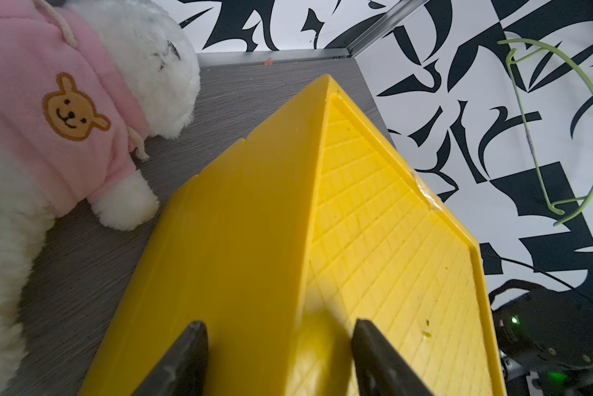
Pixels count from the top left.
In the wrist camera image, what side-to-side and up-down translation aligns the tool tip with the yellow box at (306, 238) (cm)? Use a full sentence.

The planar move that aligns the end effector with the yellow box is 1.1 cm right and 3.3 cm up.

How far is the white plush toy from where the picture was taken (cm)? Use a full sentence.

The camera is separated from the white plush toy by 15.2 cm.

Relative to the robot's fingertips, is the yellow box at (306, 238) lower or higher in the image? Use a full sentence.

In the image, the yellow box at (306, 238) appears higher than the robot's fingertips.

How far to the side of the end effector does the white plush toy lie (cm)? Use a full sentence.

The side offset from the fingertips to the white plush toy works out to 14.1 cm left.

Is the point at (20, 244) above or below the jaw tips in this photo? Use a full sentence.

In the photo, the point at (20, 244) is above the jaw tips.

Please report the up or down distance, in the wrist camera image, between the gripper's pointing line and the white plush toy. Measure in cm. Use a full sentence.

To line the gripper up with the white plush toy in its own frame, it must move 6.6 cm up.

